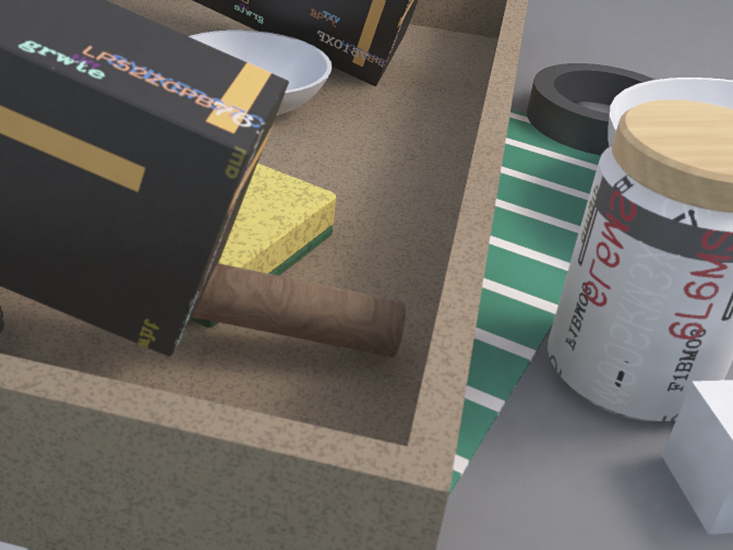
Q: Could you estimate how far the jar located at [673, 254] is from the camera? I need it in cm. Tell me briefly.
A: 34.9 cm.
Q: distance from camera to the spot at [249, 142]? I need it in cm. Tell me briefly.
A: 29.6 cm, roughly.
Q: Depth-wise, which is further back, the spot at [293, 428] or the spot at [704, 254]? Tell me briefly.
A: Probably the spot at [704, 254].
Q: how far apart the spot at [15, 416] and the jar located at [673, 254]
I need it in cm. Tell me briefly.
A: Roughly 23.9 cm.
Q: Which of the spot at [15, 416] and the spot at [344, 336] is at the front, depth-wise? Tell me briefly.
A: Pretty sure it's the spot at [15, 416].
